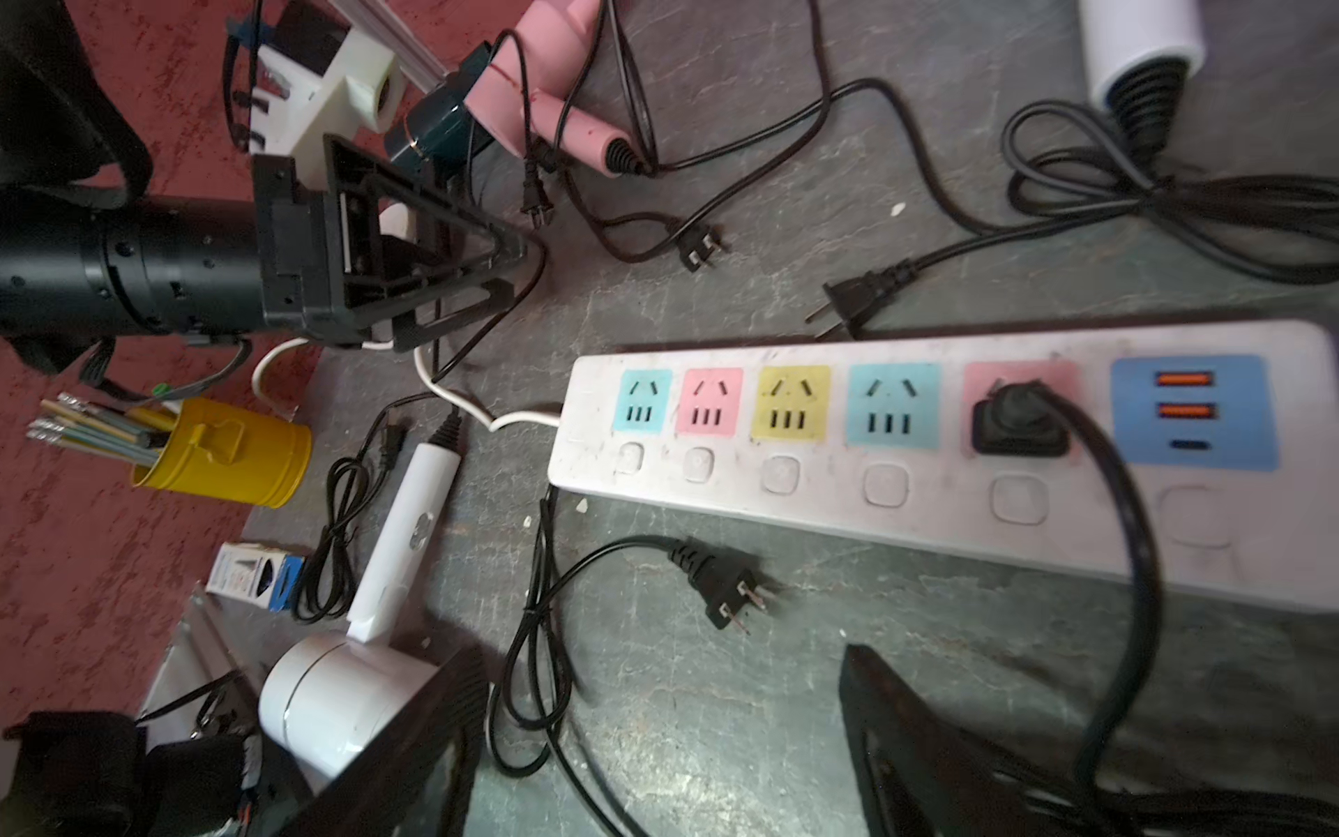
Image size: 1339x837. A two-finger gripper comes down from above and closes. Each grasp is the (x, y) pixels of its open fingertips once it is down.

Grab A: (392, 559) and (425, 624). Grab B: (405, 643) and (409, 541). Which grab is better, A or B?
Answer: A

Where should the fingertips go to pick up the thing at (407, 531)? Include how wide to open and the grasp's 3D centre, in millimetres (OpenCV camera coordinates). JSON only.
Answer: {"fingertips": [[348, 790], [395, 638]], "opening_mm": 82, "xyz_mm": [-182, 178, 297]}

